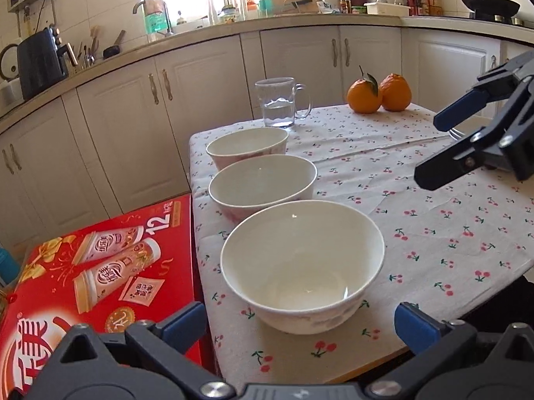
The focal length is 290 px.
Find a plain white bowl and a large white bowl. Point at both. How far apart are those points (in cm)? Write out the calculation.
Plain white bowl: pixel (253, 184), depth: about 31.9 cm
Large white bowl: pixel (244, 144), depth: about 40.5 cm
Offset in the image plane: about 8.2 cm
Depth offset = 40.5 - 31.9 = 8.6 cm
Straight-line distance = sqrt(offset in the image plane^2 + depth offset^2) = sqrt(8.2^2 + 8.6^2) = 11.9 cm
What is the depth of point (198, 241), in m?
0.299
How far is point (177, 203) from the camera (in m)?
0.415
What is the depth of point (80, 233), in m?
0.383
